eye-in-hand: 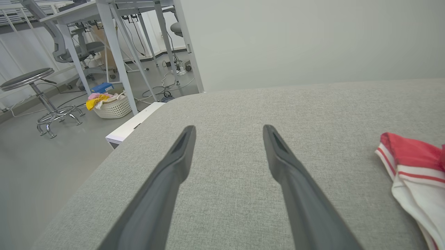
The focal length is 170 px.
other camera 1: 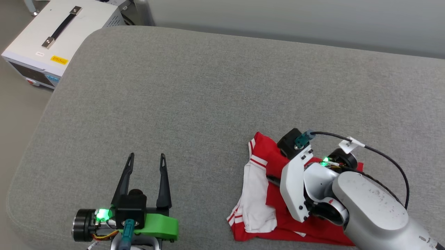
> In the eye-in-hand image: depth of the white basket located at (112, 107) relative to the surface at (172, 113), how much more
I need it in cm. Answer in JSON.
{"value_cm": 85.5}
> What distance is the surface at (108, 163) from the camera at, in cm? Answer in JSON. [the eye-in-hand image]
{"value_cm": 33.0}
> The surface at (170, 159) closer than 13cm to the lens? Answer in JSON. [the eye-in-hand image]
{"value": true}
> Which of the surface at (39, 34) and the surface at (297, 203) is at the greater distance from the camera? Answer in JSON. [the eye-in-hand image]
{"value": "surface at (39, 34)"}
